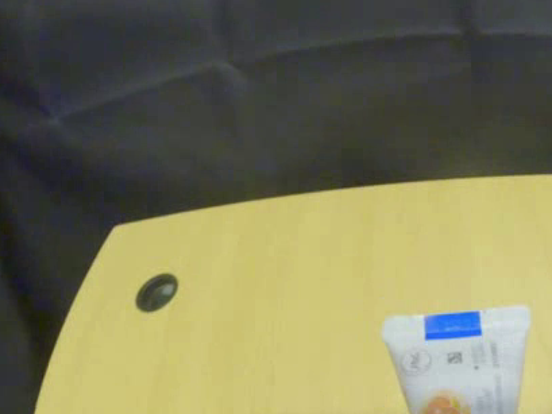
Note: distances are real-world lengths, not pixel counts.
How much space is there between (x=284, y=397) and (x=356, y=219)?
25.6 centimetres

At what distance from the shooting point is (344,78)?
58.4 centimetres

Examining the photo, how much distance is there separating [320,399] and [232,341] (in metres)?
0.114

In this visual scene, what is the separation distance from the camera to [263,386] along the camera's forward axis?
1.104ft

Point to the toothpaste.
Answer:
(460, 397)

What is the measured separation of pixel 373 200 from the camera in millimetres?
528

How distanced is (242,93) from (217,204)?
0.224m

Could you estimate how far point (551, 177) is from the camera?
481 mm

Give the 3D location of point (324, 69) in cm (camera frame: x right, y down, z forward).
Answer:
(5.0, -22.0, 58.4)

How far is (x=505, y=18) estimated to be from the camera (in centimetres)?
46.8

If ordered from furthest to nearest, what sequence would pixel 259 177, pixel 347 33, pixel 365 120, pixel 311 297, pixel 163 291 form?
1. pixel 259 177
2. pixel 365 120
3. pixel 347 33
4. pixel 163 291
5. pixel 311 297

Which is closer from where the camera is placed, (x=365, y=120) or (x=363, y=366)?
(x=363, y=366)

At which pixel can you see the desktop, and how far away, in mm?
(228,371), 361 mm

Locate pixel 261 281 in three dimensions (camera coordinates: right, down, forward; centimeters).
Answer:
(-1.7, 8.6, 45.0)

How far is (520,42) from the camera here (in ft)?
1.575

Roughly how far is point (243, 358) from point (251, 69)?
17.43 inches

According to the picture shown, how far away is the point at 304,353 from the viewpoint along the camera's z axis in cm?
35.4

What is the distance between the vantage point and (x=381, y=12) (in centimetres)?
51.8

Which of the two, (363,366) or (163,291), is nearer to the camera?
(363,366)
